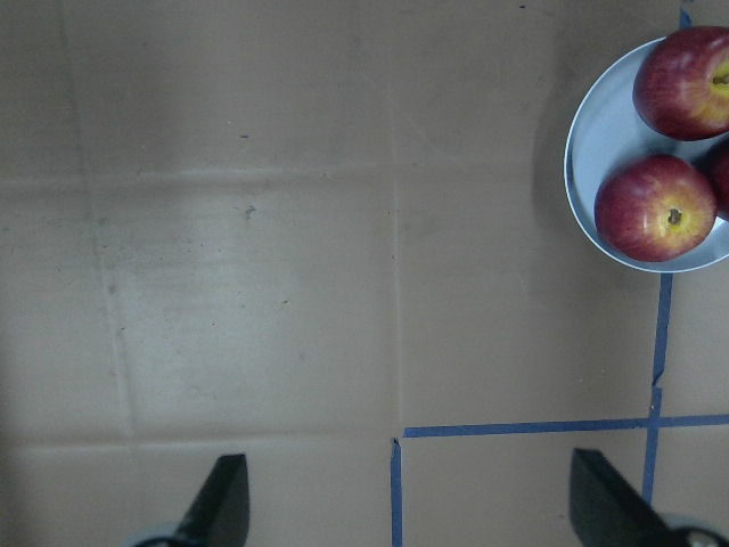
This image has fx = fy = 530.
### Which one is less deep in the scene, the spot at [515, 467] or the spot at [637, 171]?
the spot at [637, 171]

### What is the distance between the camera and the spot at [567, 124]?
about 16.7 in

### Depth to the spot at [142, 23], please.
about 16.0 in

